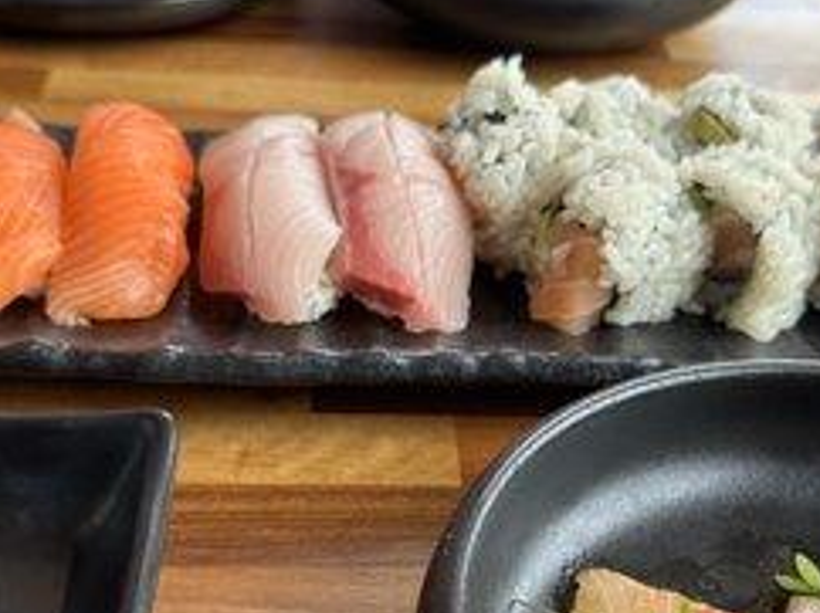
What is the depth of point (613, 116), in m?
0.44
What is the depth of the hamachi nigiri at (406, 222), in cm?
41.2
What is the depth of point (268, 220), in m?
0.41
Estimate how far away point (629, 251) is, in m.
0.41
